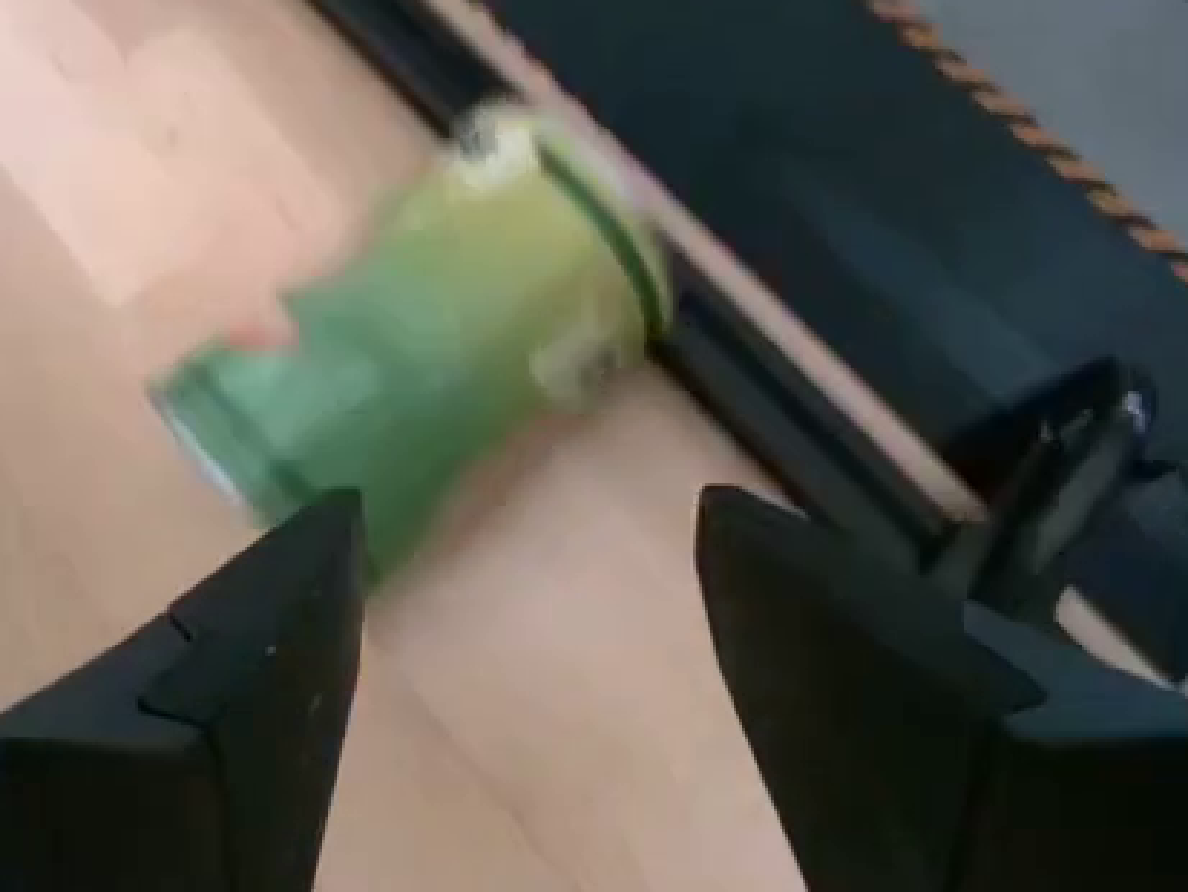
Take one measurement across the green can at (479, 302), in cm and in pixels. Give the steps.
Physical span: about 9.7 cm
Opposite edges: (241, 506), (620, 183)
Span in the image = sqrt((620 - 241)^2 + (506 - 183)^2) = 498 px
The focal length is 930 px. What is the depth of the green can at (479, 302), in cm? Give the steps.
Depth = focal length * physical span / span in the image = 930 * 9.7 / 498 = 18.1 cm
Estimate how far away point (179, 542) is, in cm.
21.4
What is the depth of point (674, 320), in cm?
22.5
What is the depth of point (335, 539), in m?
0.09
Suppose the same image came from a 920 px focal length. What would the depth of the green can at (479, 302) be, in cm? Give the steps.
Depth = focal length * physical span / span in the image = 920 * 9.7 / 498 = 17.9 cm
